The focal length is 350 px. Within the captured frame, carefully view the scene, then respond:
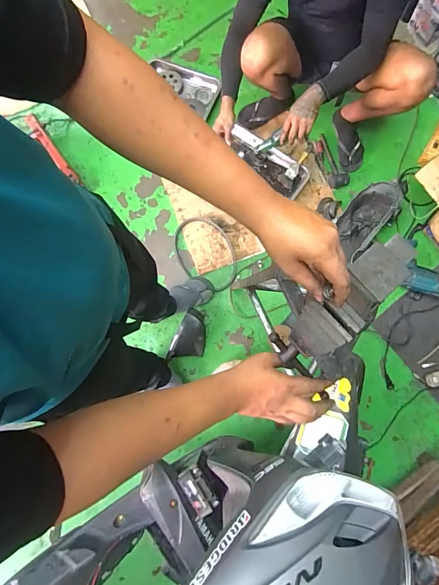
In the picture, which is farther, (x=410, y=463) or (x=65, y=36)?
(x=410, y=463)

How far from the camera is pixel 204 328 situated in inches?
52.46

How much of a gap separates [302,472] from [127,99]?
64.4 centimetres

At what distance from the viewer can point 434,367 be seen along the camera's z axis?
1218mm

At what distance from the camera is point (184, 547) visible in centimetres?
98.0

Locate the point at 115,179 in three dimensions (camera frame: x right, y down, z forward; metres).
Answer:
(-0.428, -0.488, 1.493)

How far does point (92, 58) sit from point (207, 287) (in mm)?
1051

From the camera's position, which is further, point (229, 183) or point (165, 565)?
point (165, 565)

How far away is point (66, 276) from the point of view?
0.34 m

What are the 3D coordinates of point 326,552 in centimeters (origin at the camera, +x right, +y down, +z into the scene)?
(16.6, 38.5, 54.8)

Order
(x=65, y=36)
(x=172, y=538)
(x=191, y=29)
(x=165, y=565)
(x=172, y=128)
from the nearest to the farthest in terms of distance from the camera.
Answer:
1. (x=65, y=36)
2. (x=172, y=128)
3. (x=172, y=538)
4. (x=165, y=565)
5. (x=191, y=29)

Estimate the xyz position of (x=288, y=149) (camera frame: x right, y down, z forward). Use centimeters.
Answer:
(29.9, -61.3, 140.8)

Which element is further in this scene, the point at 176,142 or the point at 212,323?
the point at 212,323

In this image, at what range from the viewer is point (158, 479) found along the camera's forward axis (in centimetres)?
103.5

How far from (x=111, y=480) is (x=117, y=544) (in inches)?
31.19

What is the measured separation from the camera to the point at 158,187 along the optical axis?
4.759ft

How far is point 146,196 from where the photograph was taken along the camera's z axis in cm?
145.5

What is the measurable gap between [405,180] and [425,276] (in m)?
0.41

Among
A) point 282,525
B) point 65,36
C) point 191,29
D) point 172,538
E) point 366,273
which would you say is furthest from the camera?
point 191,29

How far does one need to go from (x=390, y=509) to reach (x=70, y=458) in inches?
21.98

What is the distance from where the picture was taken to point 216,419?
0.49 meters

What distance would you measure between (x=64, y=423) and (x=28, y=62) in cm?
35.1

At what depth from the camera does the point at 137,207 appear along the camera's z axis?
4.759ft
